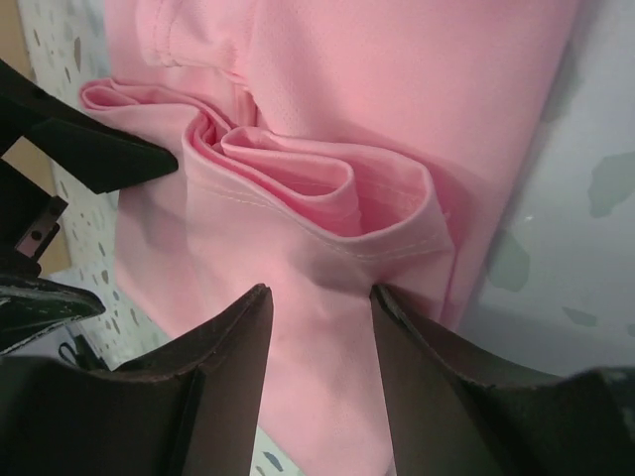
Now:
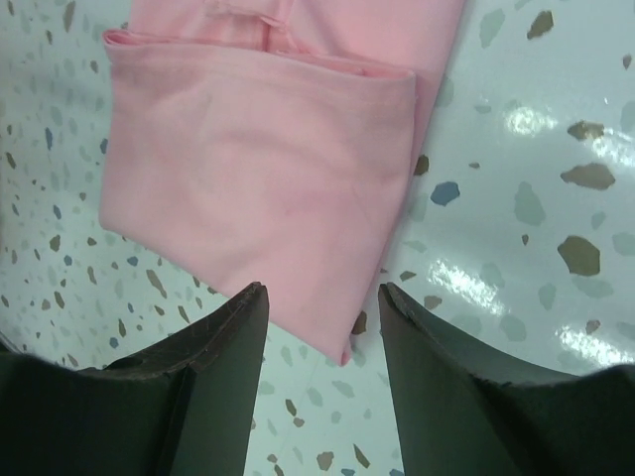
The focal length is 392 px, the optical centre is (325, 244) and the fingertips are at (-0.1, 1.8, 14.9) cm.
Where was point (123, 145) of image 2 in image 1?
[130, 211]
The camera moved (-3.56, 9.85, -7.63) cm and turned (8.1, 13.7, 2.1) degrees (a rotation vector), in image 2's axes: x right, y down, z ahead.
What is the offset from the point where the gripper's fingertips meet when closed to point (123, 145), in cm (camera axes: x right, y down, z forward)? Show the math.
Match in image 1: (130, 211)
Lens distortion: small
Corrected for the turn = (130, 211) rotated by (-8.1, -13.7, -2.1) degrees = (-6, 276)
Shift in y = 276 - 145 = 131 px
Pixels from centre = 276 - 244 = 32 px
Depth = (focal length * move down - pixels from centre * move ahead) / shift = (392 * 9.85 - 32 * (-7.63)) / 131 = (3861.2 - (-244.16)) / 131 = 4105.36 / 131 = 31.3 cm
Right of the camera ~ -16.3 cm
Down from the camera ~ -8.0 cm
From the fingertips = (right, down, depth) - fingertips = (-16.3, -8.0, 31.3) - (-0.1, 1.8, 14.9) = (-16.2, -9.8, 16.4) cm
Between the fingers? no
